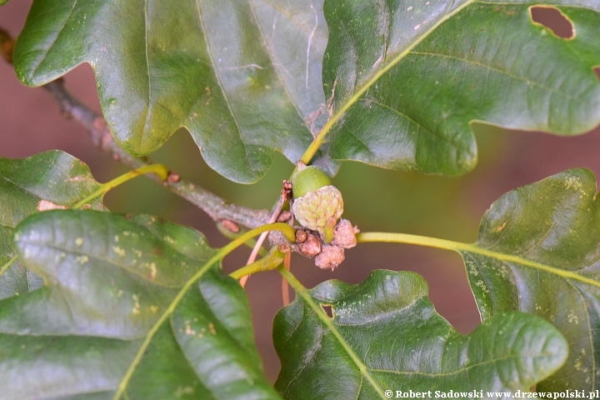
The longest side of the leaf stalk at <123, 179> is approximately 2.4 centimetres.
In the real scene, the green acorn at <316, 201> and the leaf with hole at <403, 345> are separated by 3.5 centimetres, point to point.
The leaf stalk at <123, 179> measures 0.2 centimetres across.
The width across the green acorn at <316, 201> works out to 1.1 centimetres.
Physically, the green acorn at <316, 201> is about 1.7 centimetres in length.
